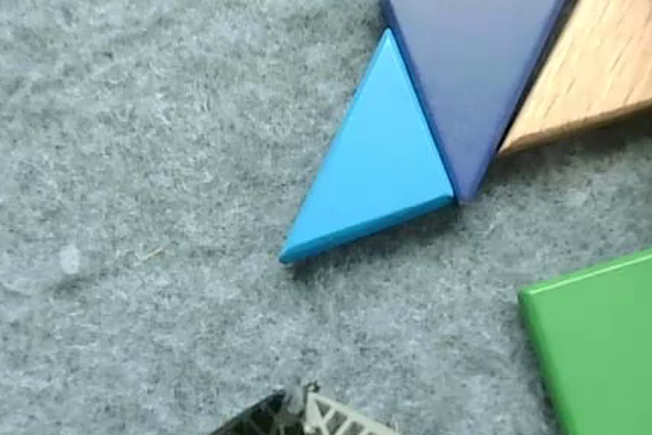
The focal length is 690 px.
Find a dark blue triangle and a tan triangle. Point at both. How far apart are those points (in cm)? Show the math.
Dark blue triangle: pixel (471, 6), depth ≈ 12.5 cm
Tan triangle: pixel (604, 72), depth ≈ 12.3 cm
Gap across the image ≈ 2.6 cm
Depth gap = 12.5 − 12.3 = 0.2 cm
Straight-line distance = √(gap across the image² + depth gap²) = √(2.6² + 0.2²) = 2.6 cm
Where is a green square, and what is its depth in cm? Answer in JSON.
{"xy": [651, 358], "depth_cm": 11.8}
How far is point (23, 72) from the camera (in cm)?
14.3
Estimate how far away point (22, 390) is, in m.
0.140
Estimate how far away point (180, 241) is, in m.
0.138
